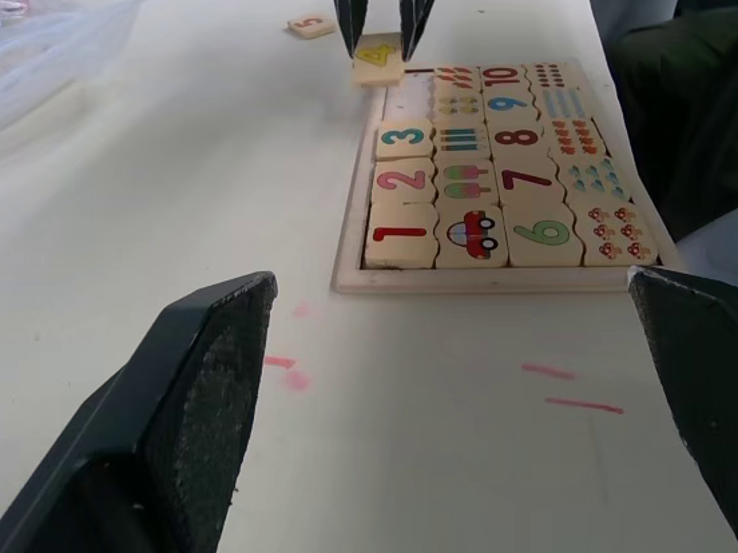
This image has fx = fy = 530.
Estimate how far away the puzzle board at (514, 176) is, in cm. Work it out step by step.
True size: about 13.0 cm
Endpoints: (354, 178), (637, 176)
Size in the image = sqrt((637 - 354)^2 + (178 - 176)^2) = 283 px
Distance = focal length * true size / size in the image = 530 * 13.0 / 283 = 24.3 cm
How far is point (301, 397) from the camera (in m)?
0.163
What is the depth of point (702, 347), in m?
0.079
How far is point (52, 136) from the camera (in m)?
0.299
